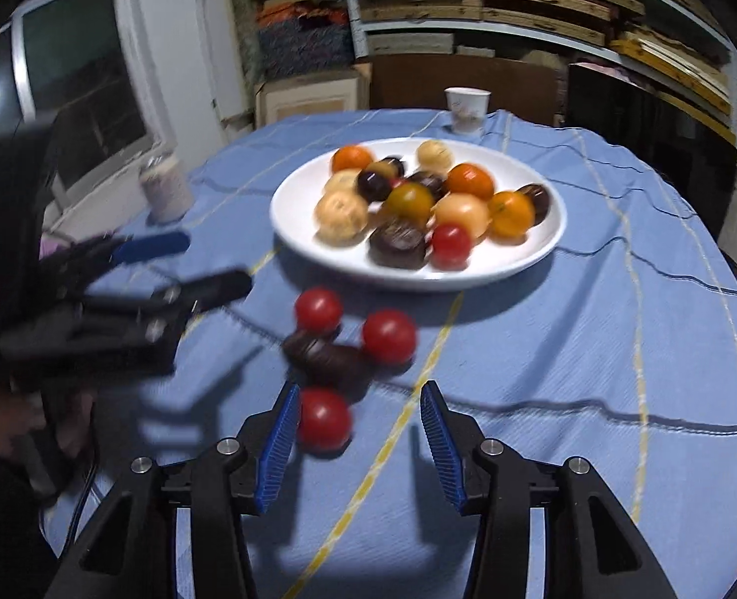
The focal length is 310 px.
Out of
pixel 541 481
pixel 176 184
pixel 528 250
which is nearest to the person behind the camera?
pixel 541 481

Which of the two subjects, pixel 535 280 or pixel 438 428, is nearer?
pixel 438 428

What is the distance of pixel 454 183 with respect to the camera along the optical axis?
245mm

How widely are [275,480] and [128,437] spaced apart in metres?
0.15

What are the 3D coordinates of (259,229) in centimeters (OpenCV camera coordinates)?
(-10.9, -7.1, 28.8)

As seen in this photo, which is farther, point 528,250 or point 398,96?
point 398,96

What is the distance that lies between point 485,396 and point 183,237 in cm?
22.4

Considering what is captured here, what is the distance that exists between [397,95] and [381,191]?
4.101ft

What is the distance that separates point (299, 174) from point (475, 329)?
22.7 centimetres

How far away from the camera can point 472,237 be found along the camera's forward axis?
7.85 inches

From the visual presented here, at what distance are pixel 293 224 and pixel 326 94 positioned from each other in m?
1.33

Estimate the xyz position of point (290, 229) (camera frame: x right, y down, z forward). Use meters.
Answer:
(-0.060, -0.055, 0.230)

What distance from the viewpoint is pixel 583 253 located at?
0.725ft

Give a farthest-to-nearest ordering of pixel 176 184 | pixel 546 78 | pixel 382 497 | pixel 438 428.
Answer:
pixel 546 78 > pixel 176 184 > pixel 382 497 > pixel 438 428

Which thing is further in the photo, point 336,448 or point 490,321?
point 490,321

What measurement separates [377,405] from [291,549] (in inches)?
3.41

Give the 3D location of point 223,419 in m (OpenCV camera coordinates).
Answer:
(-0.082, 0.068, 0.150)

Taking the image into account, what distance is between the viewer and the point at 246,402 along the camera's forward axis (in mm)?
158

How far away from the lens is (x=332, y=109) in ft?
4.06

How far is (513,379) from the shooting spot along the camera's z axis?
152mm

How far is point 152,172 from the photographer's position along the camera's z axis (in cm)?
28.9

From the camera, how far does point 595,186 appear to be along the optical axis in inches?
12.49

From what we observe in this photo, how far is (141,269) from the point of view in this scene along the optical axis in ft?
0.90
